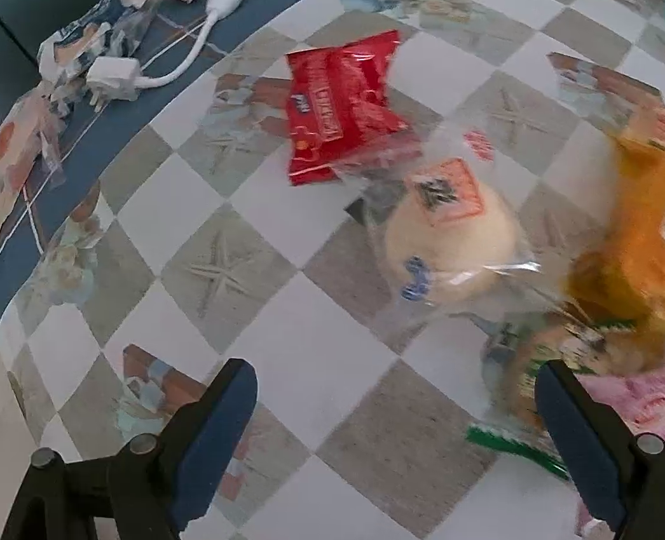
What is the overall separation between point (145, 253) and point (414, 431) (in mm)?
184

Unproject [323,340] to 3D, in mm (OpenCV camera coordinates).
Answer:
(-4, 33, 185)

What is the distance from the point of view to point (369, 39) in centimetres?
19.4

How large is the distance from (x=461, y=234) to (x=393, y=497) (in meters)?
0.120

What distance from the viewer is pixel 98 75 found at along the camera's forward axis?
249 millimetres

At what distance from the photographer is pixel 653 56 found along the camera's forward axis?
19.7cm

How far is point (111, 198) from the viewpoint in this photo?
24.7 centimetres

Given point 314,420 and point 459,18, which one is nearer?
point 314,420

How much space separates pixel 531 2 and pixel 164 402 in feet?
1.272

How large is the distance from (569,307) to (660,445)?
0.385ft

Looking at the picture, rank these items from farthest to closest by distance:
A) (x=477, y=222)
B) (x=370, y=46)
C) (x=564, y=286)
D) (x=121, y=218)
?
(x=121, y=218)
(x=370, y=46)
(x=564, y=286)
(x=477, y=222)

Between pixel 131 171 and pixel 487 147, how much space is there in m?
0.236

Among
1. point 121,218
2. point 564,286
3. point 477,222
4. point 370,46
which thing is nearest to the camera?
point 477,222

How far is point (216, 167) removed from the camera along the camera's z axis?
0.764 ft

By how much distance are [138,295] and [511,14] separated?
0.331 meters

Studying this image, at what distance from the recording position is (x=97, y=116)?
0.288 metres

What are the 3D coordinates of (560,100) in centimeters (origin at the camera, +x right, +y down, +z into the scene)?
(14.1, -10.9, 20.0)

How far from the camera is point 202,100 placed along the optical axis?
0.258 m

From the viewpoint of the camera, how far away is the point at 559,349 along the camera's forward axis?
0.461ft

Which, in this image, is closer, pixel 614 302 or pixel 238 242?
pixel 614 302

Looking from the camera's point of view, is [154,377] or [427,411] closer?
[427,411]

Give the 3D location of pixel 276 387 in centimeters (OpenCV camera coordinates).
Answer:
(-2.8, 5.7, 18.2)

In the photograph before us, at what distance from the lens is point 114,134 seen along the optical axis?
27.1 cm
